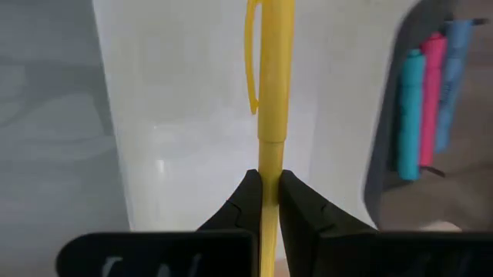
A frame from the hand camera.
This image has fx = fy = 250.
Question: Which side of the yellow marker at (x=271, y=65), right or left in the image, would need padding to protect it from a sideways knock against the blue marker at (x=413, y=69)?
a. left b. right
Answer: b. right

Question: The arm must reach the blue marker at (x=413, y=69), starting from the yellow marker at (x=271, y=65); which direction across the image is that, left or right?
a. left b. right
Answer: b. right

